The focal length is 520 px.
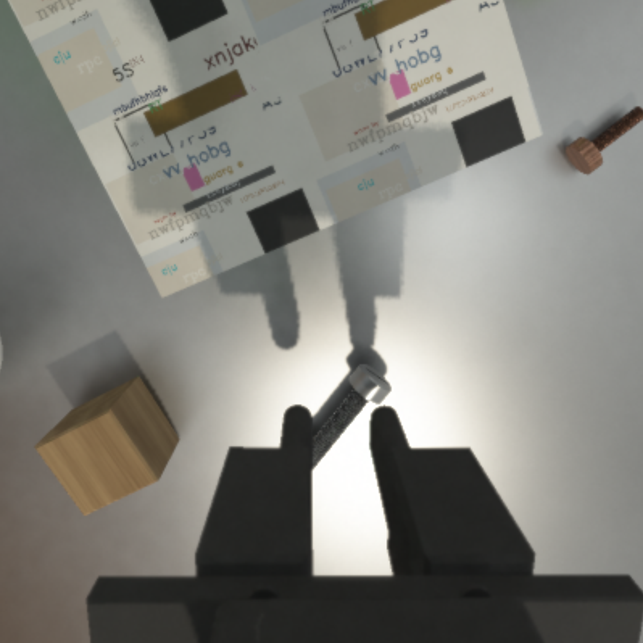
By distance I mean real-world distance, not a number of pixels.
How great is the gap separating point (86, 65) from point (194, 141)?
40 mm

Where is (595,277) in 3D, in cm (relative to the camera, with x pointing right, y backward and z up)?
(10.1, -19.3, 1.6)

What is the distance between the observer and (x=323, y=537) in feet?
0.732

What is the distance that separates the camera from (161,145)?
0.170 metres

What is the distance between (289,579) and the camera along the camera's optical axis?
0.089 metres

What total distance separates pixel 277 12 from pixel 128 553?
0.216m

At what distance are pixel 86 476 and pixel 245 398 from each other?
6.1 centimetres

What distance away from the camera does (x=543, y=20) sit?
6.66 inches

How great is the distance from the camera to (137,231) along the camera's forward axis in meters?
0.178

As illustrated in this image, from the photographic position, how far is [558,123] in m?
0.178

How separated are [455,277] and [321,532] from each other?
0.393 feet

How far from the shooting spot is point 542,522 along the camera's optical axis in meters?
0.222

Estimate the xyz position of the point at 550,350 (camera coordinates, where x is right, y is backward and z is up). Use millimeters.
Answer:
(88, -201, -11)

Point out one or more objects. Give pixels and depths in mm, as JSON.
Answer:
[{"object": "book", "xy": [255, 36], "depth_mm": 161}, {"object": "bolt", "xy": [363, 392], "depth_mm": 189}, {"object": "cube", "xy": [110, 447], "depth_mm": 177}]

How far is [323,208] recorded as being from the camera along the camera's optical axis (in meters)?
0.176
